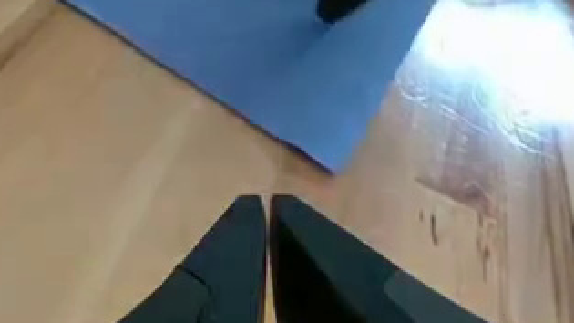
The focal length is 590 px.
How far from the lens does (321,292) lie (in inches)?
2.89

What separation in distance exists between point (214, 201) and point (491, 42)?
0.22 m

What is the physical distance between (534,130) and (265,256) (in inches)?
10.50

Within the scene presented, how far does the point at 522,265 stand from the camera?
255mm

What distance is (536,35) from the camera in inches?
15.25

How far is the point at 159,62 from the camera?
0.24m

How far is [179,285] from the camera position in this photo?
0.07m

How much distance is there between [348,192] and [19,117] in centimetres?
12.9

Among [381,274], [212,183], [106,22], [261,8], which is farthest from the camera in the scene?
[261,8]

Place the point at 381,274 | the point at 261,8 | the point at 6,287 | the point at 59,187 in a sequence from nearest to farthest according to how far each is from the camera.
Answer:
the point at 381,274 → the point at 6,287 → the point at 59,187 → the point at 261,8

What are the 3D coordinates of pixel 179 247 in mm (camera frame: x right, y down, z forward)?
(-36, 28, 195)

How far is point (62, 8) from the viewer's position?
9.51 inches

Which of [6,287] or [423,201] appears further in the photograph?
[423,201]

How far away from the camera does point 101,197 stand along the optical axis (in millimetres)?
194

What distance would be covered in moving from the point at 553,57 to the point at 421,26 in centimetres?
9.0

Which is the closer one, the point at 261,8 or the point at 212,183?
the point at 212,183

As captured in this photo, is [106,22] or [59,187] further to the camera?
[106,22]

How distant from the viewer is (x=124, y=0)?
0.853 ft

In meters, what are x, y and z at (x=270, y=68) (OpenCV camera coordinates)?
(-0.008, -0.043, 0.269)

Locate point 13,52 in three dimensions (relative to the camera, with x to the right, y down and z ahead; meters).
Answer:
(-0.107, -0.043, 0.216)

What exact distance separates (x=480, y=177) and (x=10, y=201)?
199mm

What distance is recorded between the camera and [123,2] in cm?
25.8
